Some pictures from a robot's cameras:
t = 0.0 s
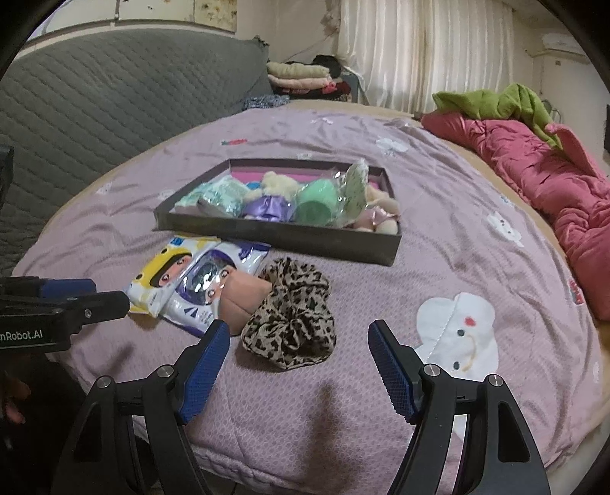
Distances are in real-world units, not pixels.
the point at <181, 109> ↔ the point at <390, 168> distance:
89.7 cm
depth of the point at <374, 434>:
11.9 cm
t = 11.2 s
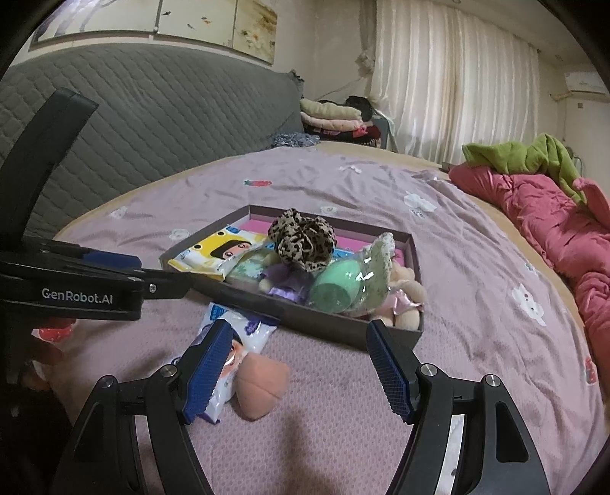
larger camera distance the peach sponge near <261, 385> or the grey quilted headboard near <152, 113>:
The grey quilted headboard
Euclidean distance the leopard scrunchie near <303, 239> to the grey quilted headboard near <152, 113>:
77.5 cm
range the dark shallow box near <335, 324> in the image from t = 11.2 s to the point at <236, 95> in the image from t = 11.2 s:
120.2 cm
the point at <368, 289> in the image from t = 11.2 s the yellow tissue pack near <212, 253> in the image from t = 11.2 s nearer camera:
The point at <368, 289> in the image from t = 11.2 s
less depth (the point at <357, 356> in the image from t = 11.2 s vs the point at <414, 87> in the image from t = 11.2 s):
The point at <357, 356> in the image from t = 11.2 s
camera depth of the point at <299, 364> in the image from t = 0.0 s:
15.7 cm
